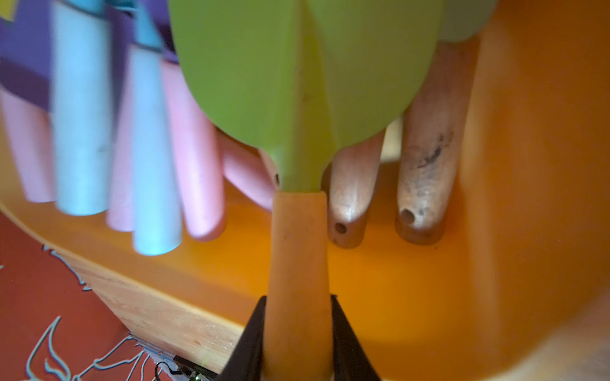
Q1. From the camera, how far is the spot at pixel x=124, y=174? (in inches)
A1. 4.9

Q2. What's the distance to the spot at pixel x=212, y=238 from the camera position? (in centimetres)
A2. 13.9

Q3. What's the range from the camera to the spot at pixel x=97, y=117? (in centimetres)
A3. 11.3

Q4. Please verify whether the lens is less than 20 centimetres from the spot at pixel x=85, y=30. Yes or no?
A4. Yes

